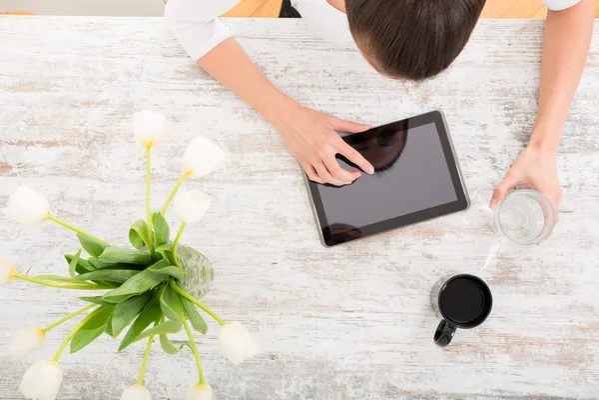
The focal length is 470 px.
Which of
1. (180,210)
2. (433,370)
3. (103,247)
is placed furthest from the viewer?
(433,370)

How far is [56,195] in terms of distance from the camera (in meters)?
0.85

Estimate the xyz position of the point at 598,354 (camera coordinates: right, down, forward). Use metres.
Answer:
(0.52, 0.27, 0.82)

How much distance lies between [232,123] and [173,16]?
0.21 m

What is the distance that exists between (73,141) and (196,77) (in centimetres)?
25

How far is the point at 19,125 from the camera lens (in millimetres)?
874

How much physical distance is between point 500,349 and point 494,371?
4 cm

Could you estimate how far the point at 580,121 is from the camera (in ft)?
2.87

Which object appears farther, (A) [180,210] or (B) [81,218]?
(B) [81,218]

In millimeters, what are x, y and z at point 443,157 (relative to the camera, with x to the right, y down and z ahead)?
(259, -76, 845)

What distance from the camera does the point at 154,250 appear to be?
616 millimetres

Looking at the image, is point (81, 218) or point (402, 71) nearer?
point (402, 71)

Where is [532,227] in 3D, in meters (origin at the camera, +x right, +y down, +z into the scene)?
(0.42, 0.05, 0.84)

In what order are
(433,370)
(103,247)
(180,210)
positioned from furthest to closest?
(433,370)
(103,247)
(180,210)

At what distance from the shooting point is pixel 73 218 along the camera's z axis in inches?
33.5

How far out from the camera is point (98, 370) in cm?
82

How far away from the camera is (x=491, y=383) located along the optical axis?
819 mm

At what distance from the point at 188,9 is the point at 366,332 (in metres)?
0.63

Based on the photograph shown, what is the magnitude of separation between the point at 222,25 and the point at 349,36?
0.78 feet

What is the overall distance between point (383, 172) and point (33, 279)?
0.56 meters

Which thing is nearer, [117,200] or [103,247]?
[103,247]

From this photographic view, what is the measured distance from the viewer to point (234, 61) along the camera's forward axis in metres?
0.85

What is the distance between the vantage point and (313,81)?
34.9 inches
